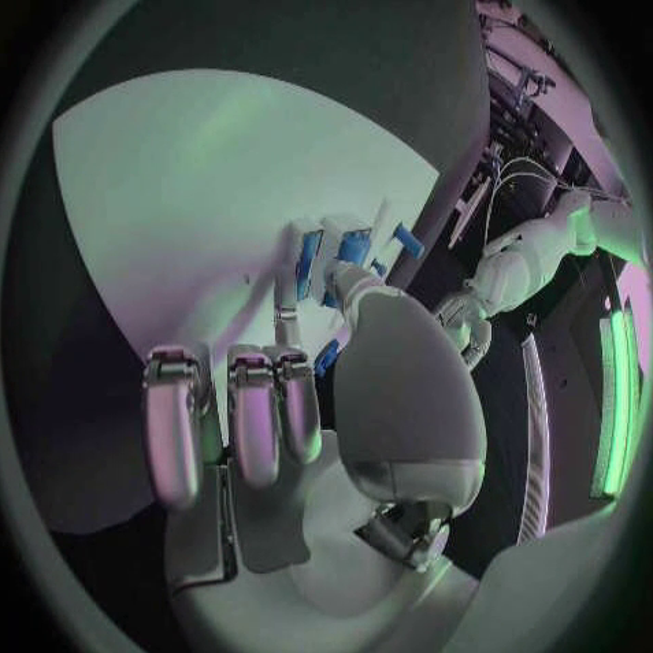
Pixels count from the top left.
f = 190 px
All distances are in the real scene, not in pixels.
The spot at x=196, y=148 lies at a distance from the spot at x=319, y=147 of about 69 mm.
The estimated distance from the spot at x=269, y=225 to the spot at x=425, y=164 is 219 mm.
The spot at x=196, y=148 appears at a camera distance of 49 mm.
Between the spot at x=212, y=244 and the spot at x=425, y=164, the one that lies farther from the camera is the spot at x=425, y=164.
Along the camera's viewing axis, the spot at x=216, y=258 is 88 mm out.
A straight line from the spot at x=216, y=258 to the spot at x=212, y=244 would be 8 mm long.
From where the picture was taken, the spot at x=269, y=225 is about 101 mm away.
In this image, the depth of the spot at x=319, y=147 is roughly 89 mm.
